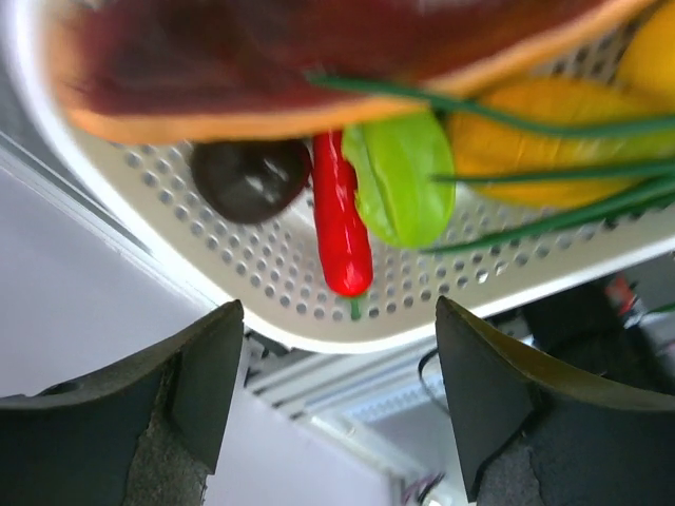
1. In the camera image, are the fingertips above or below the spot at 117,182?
Below
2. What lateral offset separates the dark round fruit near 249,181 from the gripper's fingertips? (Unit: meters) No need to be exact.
Left 0.05 meters
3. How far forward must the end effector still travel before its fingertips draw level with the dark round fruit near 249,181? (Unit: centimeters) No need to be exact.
9 centimeters
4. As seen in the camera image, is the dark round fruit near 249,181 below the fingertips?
No
